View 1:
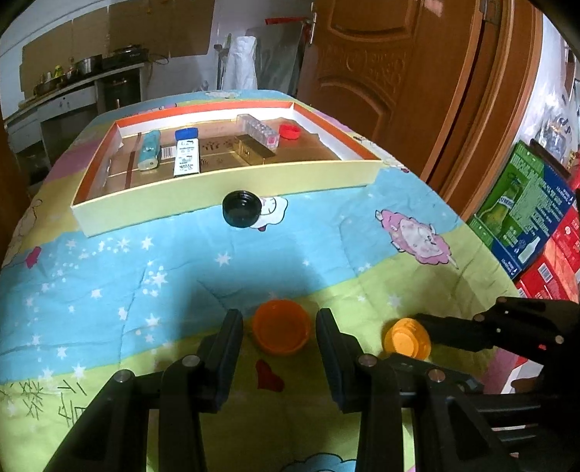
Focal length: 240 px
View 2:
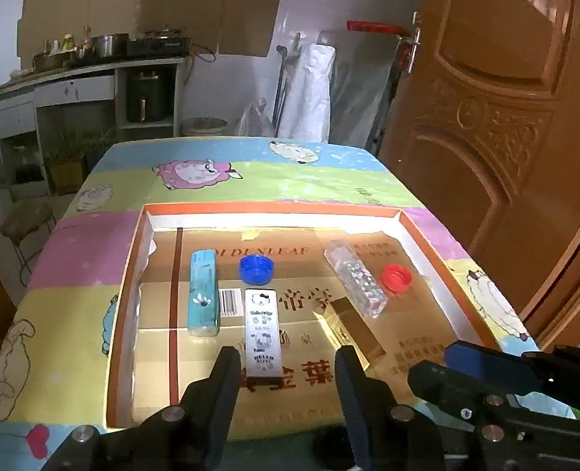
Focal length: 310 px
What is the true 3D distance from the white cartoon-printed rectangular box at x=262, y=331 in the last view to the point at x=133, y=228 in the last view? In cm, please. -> approximately 19.5 cm
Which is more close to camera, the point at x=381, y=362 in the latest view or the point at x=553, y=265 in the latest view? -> the point at x=381, y=362 in the latest view
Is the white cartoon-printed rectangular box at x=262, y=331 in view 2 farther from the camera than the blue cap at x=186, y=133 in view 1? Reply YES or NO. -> NO
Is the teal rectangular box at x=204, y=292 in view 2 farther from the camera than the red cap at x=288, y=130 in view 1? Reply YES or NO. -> NO
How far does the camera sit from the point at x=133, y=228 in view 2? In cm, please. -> approximately 30.8 cm
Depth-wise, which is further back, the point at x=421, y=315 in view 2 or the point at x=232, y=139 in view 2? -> the point at x=232, y=139 in view 2
